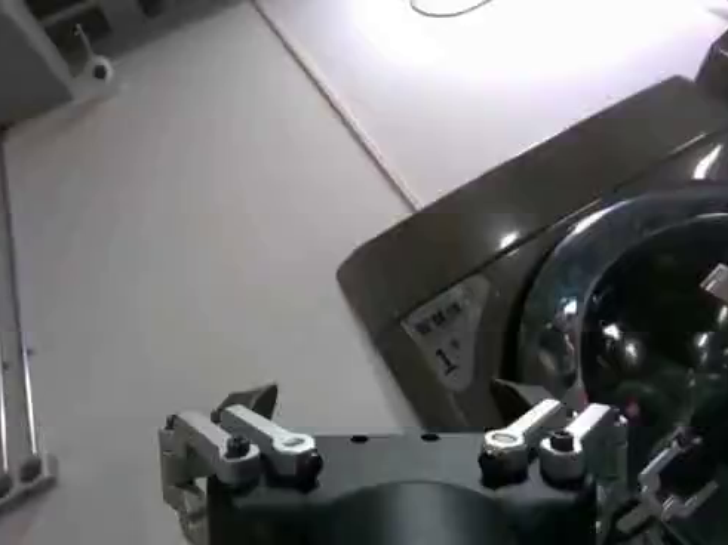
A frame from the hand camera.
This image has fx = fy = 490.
**If you measured straight from pixel 147,408 to pixel 25,65 with a ruler, what would you get in cm?**
About 210 centimeters.

**Compared with pixel 119,369, is pixel 716,227 farther from the camera?**
No.

**Measured from the camera, is pixel 509,267 farther than pixel 25,65?**
No.

